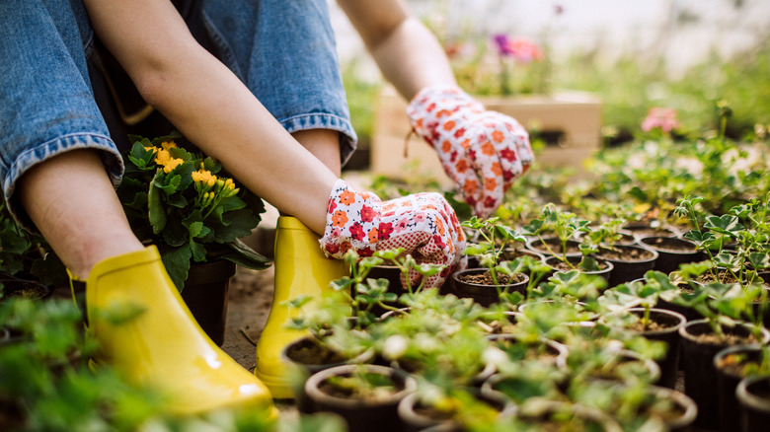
Input: camera distance: the glove cuff @ (350,221) less than the brown plant pot @ (313,364)? (yes/no)
Output: No.
Input: camera distance: the flowering plant @ (187,207) less than the spot at pixel (156,338)? (yes/no)
Output: No.
Input: camera distance: the spot at pixel (76,193) less than the spot at pixel (191,200)? (yes/no)
Output: Yes.
Input: Please estimate how far the white glove with red flowers @ (394,228) lies from the brown plant pot @ (313,364). Measure in millimetres.
Output: 221 mm.
